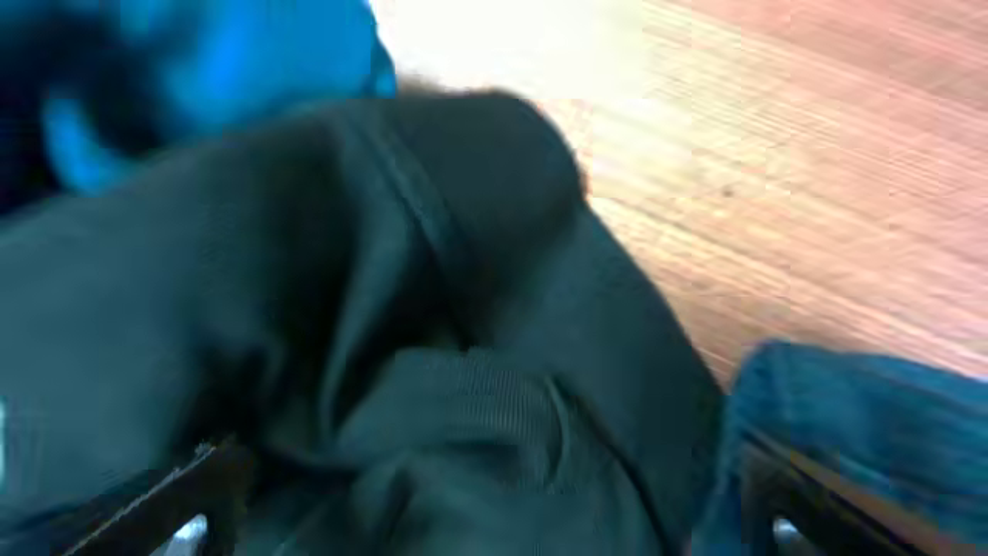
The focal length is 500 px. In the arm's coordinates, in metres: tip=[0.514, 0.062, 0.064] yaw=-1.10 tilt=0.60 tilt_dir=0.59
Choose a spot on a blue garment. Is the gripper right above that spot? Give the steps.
Blue garment: at (135, 74)
Where the gripper would land: (500, 431)
Gap right in the picture ~ -0.076 m
Gap up in the picture ~ 0.077 m
Picture right, in the arm's axes = (cos(yaw), sin(yaw)) = (cos(-1.10), sin(-1.10)) = (0.454, -0.891)
Picture up, in the arm's axes = (-sin(yaw), cos(yaw)) = (0.891, 0.454)
Move = gap right * picture right + gap up * picture up = -0.076 * (0.454, -0.891) + 0.077 * (0.891, 0.454) = (0.034, 0.103) m
Goal = tip + move = (0.514, 0.062) + (0.034, 0.103) = (0.548, 0.165) m
Length of the move = sqrt(0.034**2 + 0.103**2) = 0.108 m
Lined up (within 0.02 m)? 0.108 >= 0.02, so no
